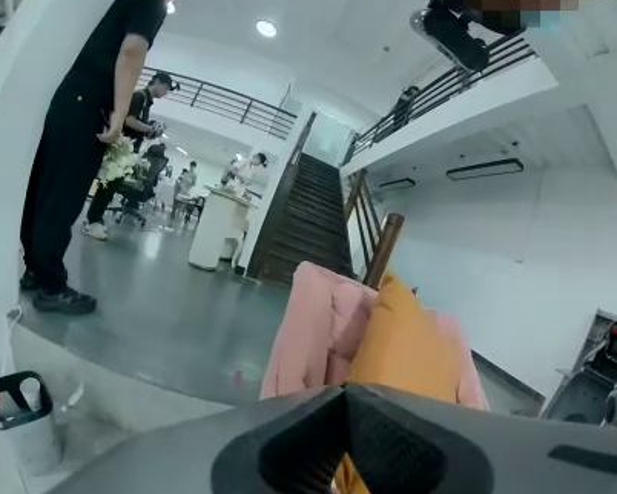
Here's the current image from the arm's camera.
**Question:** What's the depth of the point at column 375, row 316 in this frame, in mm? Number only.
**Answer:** 506

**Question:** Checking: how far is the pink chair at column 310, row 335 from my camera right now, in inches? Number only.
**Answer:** 19.4

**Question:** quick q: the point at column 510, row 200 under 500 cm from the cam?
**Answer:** yes

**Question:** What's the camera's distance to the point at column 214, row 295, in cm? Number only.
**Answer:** 166.8

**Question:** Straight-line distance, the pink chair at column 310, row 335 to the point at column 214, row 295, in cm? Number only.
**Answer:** 138.0

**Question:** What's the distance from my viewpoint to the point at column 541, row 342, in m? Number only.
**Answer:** 1.509

